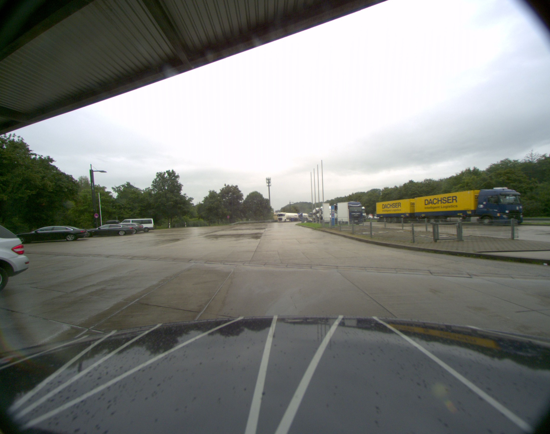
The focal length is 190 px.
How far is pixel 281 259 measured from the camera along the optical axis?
24.9 ft

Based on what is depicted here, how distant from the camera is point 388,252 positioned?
8.36 metres

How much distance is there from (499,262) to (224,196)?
58.5m

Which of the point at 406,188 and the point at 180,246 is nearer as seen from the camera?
the point at 180,246

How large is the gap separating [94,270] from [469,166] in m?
57.9

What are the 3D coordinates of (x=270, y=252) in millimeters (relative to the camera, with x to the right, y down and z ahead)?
(-291, 1581, 9238)

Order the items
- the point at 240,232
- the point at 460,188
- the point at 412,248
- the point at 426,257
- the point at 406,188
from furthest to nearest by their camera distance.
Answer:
the point at 406,188 → the point at 460,188 → the point at 240,232 → the point at 412,248 → the point at 426,257

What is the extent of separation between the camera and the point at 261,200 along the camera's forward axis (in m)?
64.2

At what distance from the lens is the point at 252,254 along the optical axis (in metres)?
8.87

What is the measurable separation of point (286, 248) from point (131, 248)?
9851 millimetres

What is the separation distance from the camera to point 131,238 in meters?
19.5

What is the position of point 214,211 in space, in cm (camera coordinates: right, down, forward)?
(-1710, -217, 5392)

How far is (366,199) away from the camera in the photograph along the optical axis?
66970mm

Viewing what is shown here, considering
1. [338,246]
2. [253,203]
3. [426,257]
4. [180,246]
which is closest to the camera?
[426,257]

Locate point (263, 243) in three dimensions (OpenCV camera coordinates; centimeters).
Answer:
(-81, 157, 1240)

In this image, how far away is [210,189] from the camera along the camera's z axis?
55952 millimetres

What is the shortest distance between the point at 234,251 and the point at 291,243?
12.2 ft

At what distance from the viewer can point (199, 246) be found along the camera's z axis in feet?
38.8

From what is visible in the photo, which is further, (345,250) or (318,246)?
(318,246)

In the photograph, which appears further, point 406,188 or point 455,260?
point 406,188

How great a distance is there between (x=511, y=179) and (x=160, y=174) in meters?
66.9

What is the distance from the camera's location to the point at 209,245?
40.4ft

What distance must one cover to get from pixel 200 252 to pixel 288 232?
1212cm
